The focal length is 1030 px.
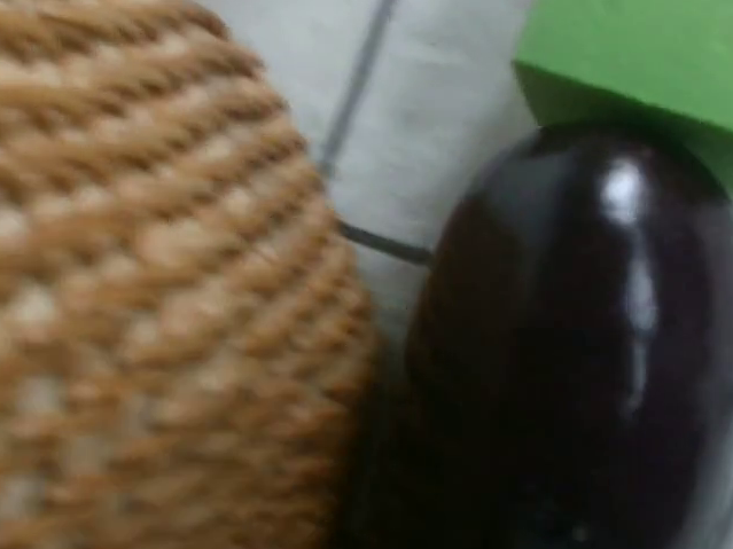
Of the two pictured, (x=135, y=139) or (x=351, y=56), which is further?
(x=351, y=56)

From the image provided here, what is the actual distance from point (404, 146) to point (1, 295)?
8.8 centimetres

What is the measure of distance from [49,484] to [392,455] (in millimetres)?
52

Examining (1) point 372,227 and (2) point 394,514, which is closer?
(2) point 394,514

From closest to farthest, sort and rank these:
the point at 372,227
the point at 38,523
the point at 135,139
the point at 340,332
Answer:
the point at 38,523
the point at 135,139
the point at 340,332
the point at 372,227

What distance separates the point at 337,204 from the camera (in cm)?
15.9

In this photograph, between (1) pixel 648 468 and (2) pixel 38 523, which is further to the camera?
(1) pixel 648 468

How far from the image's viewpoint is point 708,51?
10.8 centimetres

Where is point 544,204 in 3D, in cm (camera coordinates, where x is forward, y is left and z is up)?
(11.2, -1.9, 0.7)

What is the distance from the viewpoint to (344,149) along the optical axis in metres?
0.160

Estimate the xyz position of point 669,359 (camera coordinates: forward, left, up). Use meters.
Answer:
(0.109, -0.032, -0.009)

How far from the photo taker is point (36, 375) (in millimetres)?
80

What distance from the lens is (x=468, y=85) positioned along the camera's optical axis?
155 mm

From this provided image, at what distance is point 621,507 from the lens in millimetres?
107

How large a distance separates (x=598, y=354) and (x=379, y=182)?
0.193ft

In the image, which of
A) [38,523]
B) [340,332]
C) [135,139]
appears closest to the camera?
[38,523]

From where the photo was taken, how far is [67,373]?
0.082 m

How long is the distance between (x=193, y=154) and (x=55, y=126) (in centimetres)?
1.9

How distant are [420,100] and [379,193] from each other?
1.5 cm

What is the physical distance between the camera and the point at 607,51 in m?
0.110

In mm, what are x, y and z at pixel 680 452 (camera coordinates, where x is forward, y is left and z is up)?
(109, -33, -19)

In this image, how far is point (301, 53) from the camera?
0.165 metres
